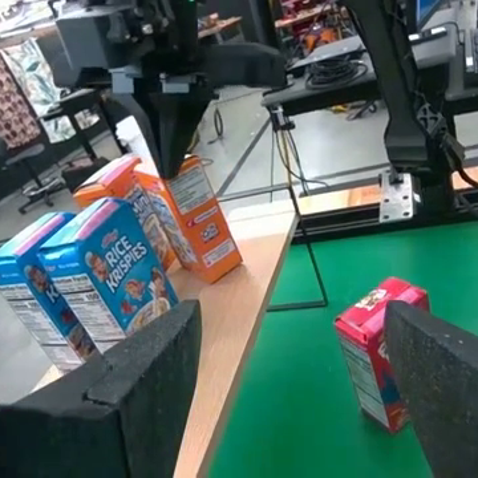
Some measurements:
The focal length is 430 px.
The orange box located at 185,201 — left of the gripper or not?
yes

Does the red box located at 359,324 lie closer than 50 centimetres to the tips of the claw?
yes

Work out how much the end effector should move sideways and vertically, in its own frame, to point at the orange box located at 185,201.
left by 7.6 centimetres; down by 4.5 centimetres

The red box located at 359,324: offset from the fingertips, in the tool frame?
right by 7.3 centimetres; down by 12.4 centimetres; forward by 20.6 centimetres

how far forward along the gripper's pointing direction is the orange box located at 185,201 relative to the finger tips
29.5 centimetres

